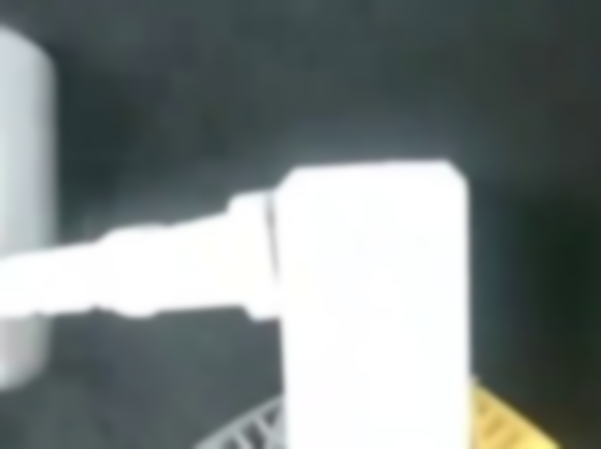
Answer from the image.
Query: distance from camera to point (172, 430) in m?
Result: 0.122 meters
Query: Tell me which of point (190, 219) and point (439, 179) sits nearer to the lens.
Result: point (439, 179)
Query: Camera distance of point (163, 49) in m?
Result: 0.118 meters
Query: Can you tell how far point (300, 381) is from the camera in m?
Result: 0.092 meters
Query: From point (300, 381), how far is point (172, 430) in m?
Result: 0.038 meters
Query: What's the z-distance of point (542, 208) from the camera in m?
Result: 0.112 meters
